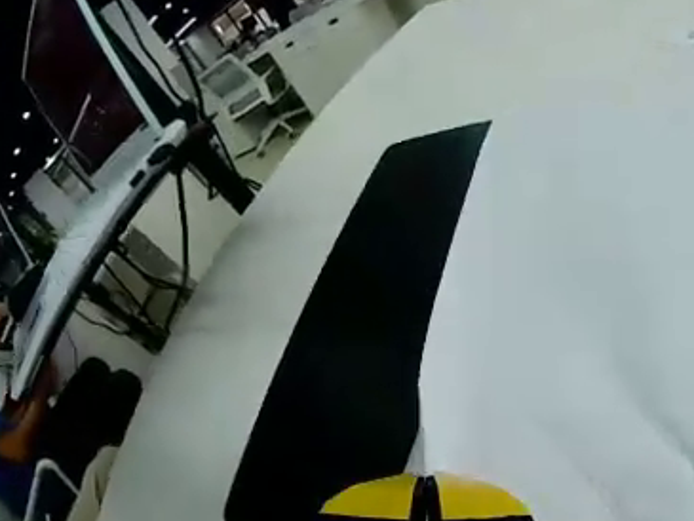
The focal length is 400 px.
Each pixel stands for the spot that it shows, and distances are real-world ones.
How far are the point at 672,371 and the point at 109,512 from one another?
15.96 inches

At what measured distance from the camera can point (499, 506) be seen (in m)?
0.077

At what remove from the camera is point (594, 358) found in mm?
128

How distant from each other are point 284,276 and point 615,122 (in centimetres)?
26.0

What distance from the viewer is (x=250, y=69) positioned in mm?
2733

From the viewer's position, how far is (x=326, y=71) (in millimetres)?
2422

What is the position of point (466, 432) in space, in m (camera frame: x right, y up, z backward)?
(0.046, -0.067, -0.142)

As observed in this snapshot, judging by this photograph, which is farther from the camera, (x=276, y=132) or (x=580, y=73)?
(x=276, y=132)

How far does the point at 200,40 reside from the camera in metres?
4.766

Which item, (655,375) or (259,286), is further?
(259,286)

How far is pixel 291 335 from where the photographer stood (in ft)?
0.825

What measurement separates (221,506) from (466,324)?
172 millimetres

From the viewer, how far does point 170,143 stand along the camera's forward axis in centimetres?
29.4

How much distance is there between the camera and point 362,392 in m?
0.189

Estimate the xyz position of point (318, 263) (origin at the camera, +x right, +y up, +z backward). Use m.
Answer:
(-0.021, -0.002, -0.289)

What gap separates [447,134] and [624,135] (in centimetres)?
14.7

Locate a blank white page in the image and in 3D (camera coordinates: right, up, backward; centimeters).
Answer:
(630, 331), at (10.8, -2.5, -12.4)

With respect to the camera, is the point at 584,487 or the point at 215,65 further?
the point at 215,65
